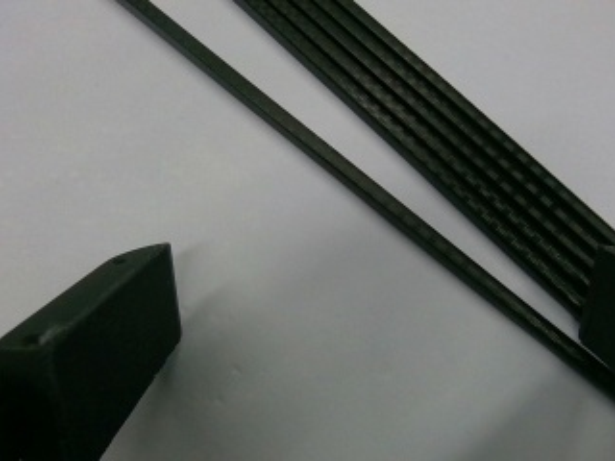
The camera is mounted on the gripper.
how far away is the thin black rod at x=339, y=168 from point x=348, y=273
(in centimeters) Going straight from point x=348, y=273 to the thin black rod at x=339, y=168 covers 3.0 centimetres.
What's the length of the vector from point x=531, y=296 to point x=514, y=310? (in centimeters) The distance from point x=531, y=296 to point x=514, y=310 is 0.6 centimetres.
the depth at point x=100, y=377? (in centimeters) From where the picture was taken, point x=100, y=377 is about 6.4 centimetres away.
